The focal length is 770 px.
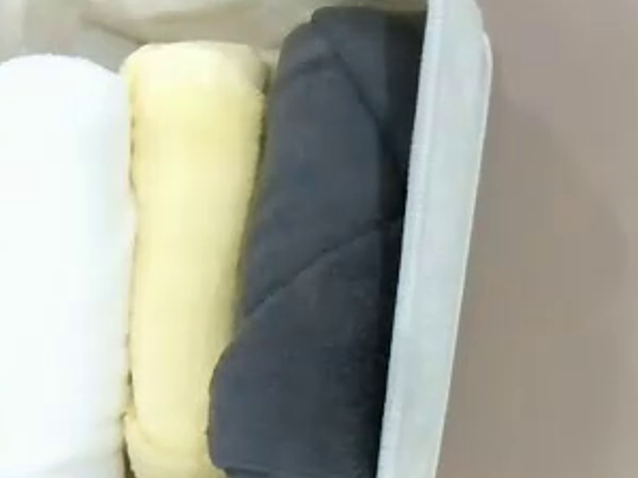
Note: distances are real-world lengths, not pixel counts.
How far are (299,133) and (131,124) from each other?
90mm

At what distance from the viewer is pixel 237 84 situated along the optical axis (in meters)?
0.353

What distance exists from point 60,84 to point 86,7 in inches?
3.11

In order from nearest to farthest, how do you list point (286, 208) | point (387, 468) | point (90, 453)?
point (387, 468) → point (286, 208) → point (90, 453)

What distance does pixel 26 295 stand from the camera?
0.337 metres

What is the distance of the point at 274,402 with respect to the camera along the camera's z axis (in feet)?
0.999

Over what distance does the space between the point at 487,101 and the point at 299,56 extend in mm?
100

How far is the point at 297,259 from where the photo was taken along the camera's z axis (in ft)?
1.023

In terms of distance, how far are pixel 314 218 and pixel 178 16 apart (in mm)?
154

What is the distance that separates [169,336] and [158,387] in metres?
0.025

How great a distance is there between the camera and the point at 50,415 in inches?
13.52

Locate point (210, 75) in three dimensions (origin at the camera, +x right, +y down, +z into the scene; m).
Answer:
(-0.050, -0.075, 0.350)

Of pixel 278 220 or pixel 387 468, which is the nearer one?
pixel 387 468

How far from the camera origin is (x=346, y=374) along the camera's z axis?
0.300 meters

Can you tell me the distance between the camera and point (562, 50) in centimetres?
38.0

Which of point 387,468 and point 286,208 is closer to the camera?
point 387,468

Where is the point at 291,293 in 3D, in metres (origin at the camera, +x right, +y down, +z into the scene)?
(-0.011, 0.022, 0.309)

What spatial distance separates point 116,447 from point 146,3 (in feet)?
0.735

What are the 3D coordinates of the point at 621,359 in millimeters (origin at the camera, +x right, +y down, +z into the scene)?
(147, 57, 355)

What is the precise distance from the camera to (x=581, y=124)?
37.4cm

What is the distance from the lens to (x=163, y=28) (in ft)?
1.330

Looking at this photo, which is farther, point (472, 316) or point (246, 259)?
point (472, 316)

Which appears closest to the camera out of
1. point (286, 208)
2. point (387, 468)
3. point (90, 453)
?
point (387, 468)
